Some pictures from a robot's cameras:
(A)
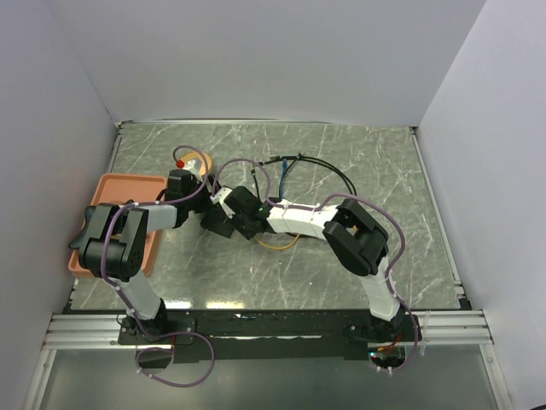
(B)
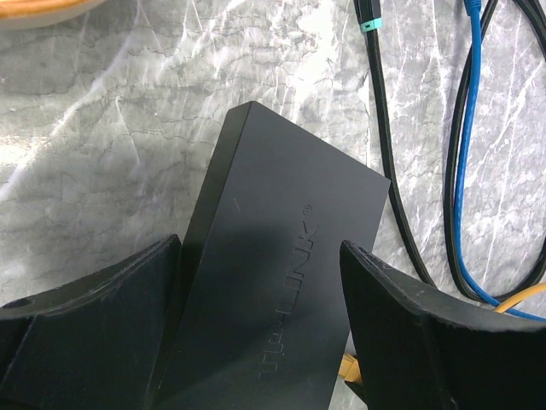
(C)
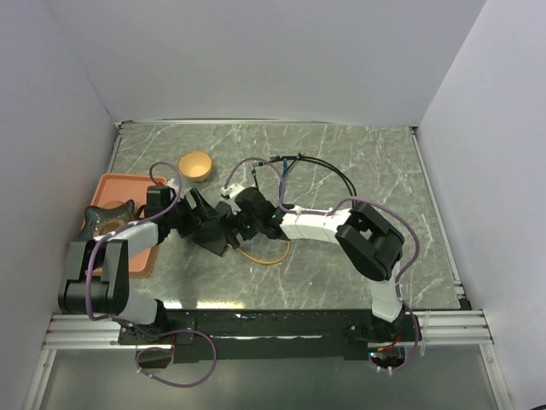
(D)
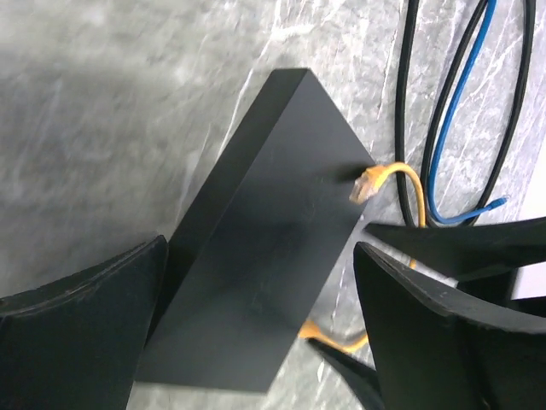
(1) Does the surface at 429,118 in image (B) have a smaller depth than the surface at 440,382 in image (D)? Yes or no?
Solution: no
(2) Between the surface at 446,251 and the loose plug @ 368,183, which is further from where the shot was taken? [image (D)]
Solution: the surface at 446,251
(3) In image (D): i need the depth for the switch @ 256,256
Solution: about 16.4cm
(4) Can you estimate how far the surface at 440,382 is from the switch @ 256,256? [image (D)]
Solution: about 10.3cm
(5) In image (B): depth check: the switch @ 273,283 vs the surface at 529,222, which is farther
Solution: the surface at 529,222
